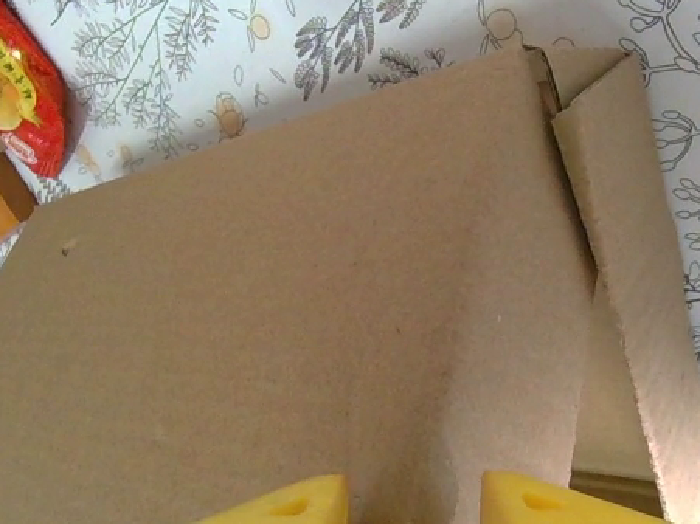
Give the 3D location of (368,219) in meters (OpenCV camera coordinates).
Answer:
(0.004, -0.009, 0.129)

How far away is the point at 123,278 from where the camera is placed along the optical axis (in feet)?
0.632

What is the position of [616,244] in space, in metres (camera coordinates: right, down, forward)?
(0.062, -0.004, 0.136)

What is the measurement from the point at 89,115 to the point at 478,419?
0.997 ft

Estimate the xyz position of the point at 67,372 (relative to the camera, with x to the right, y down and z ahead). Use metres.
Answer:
(-0.081, 0.032, 0.182)

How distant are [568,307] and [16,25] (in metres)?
0.323

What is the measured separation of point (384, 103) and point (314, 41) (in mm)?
86

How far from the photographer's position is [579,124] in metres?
0.123

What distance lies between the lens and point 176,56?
0.891 feet

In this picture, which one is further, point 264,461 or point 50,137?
point 50,137

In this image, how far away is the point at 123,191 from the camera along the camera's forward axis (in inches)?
9.17

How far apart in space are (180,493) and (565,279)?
3.55 inches

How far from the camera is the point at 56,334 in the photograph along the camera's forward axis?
7.97 inches

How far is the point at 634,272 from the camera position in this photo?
0.470 feet

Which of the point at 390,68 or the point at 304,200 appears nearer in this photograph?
the point at 304,200

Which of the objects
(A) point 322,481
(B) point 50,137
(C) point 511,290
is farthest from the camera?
(B) point 50,137

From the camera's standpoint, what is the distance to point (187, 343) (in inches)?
5.88

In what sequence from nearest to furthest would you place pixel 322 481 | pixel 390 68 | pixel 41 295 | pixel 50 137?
1. pixel 322 481
2. pixel 390 68
3. pixel 41 295
4. pixel 50 137

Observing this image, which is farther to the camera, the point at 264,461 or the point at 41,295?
the point at 41,295

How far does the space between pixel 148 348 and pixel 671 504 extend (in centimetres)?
14.7

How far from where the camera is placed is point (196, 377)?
14.0cm

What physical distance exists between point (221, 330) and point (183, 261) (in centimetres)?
3.8

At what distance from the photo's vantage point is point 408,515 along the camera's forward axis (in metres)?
0.087
